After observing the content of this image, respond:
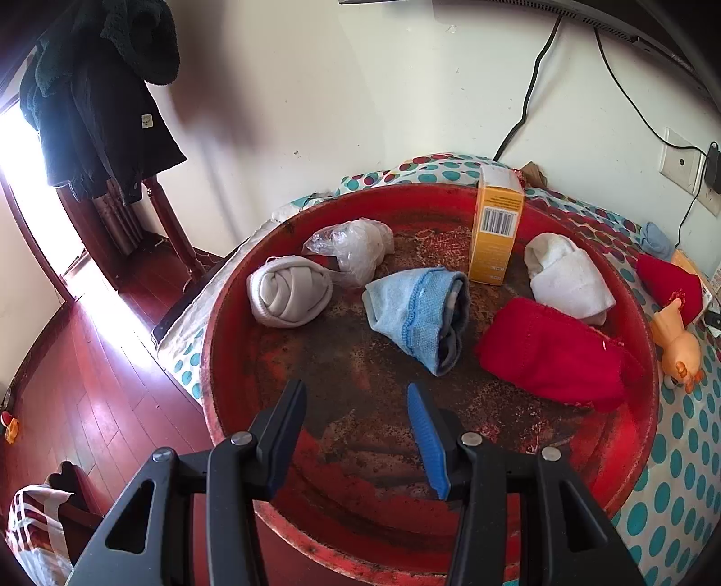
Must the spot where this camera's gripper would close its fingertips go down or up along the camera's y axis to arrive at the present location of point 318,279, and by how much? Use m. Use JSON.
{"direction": "up", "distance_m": 0.057}

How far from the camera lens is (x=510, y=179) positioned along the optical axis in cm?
16.0

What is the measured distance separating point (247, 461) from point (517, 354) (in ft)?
0.453

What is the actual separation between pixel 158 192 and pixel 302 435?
910mm

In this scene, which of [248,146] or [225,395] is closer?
[225,395]

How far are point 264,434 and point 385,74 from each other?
53.3cm

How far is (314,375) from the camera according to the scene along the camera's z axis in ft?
0.573

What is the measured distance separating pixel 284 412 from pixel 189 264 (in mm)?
1008

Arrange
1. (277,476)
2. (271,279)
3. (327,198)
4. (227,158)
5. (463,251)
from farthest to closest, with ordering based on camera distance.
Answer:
(227,158) > (327,198) > (463,251) > (271,279) > (277,476)

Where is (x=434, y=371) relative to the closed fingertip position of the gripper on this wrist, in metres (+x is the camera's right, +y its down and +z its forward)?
(0.045, -0.001, 0.021)

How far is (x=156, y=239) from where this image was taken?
1.690 metres

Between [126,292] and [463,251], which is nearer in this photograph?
[463,251]

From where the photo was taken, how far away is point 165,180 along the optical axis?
3.335 feet

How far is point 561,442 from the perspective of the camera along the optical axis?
0.118 m

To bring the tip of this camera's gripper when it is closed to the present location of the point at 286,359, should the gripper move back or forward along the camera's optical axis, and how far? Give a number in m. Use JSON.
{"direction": "forward", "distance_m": 0.054}

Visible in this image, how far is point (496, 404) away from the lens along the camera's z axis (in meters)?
0.146

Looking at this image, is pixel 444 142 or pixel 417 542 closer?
pixel 417 542

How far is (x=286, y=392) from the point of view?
10.2cm

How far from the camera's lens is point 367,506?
0.116m

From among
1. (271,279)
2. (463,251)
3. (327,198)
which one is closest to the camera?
(271,279)

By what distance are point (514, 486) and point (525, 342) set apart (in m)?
0.089

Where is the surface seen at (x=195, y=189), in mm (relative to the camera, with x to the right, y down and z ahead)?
(-664, -505, 923)

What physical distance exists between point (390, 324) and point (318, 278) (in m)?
0.066

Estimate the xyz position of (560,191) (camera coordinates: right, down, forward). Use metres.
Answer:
(0.340, -0.198, 0.334)

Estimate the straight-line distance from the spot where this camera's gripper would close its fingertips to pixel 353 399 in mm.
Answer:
35

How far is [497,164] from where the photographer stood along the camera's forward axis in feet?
1.162

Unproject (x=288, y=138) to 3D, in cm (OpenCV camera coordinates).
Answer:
(-16.2, -41.3, 55.5)
